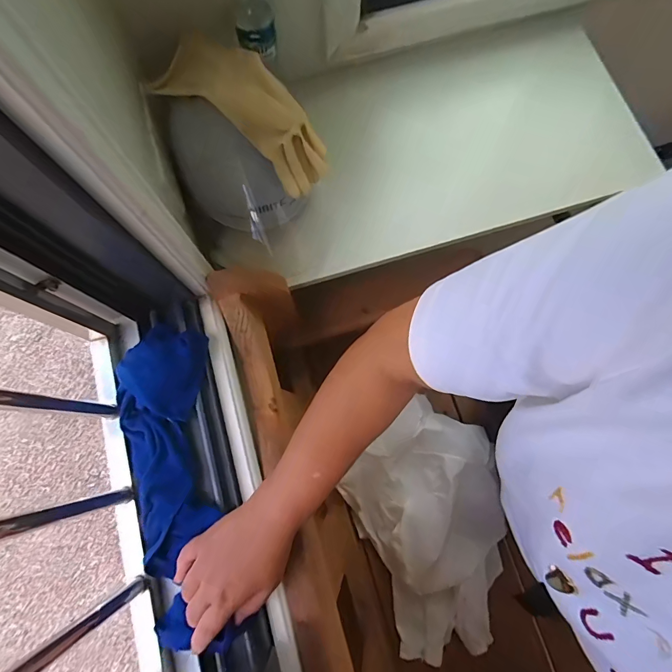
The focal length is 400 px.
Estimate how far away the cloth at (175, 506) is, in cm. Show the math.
Edge pixels: (158, 322), (185, 650)
Actual span: about 39.2 cm
Apparent span = sqrt((185 - 158)^2 + (650 - 322)^2) = 329 px
Distance from the camera = focal length * actual span / apparent span = 400 * 39.2 / 329 = 47.7 cm
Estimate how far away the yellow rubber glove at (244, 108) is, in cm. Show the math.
Edge pixels: (174, 55), (327, 167)
Actual span: about 26.4 cm
Apparent span = sqrt((327 - 174)^2 + (167 - 55)^2) = 190 px
Distance from the camera = focal length * actual span / apparent span = 400 * 26.4 / 190 = 55.6 cm
